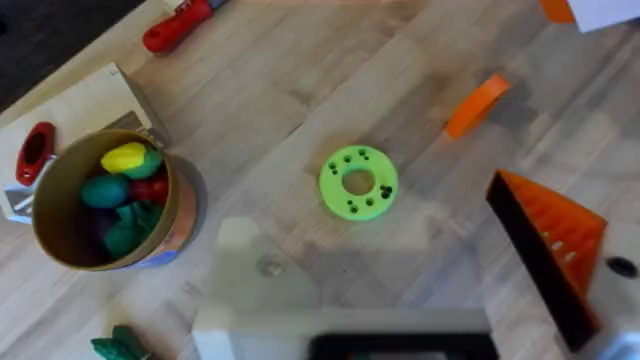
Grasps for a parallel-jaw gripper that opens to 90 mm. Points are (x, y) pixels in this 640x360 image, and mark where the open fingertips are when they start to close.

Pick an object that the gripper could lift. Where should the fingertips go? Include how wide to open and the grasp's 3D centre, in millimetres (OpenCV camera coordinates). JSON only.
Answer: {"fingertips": [[470, 89], [490, 117]], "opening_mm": 43, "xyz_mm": [189, -93, 422]}

